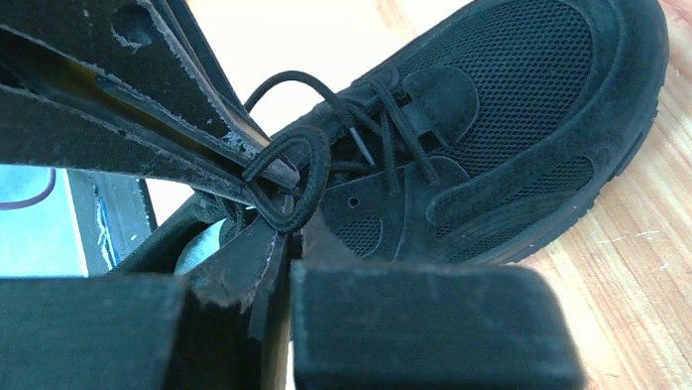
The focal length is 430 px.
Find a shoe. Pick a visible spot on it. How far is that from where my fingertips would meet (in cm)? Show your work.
Where the fingertips would meet: at (295, 201), depth: about 14.9 cm
Shoe: at (485, 131), depth: about 14.7 cm
Forward = object depth - fingertip depth = 14.7 - 14.9 = -0.2 cm
Right of the fingertips: about 6.6 cm
Down from the fingertips: about -2.4 cm
Straight-line distance = sqrt(forward^2 + right^2 + down^2) = sqrt((-0.2)^2 + 6.6^2 + (-2.4)^2) = 7.0 cm
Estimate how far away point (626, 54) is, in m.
0.133
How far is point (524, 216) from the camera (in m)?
0.162
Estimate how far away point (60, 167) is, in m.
0.089
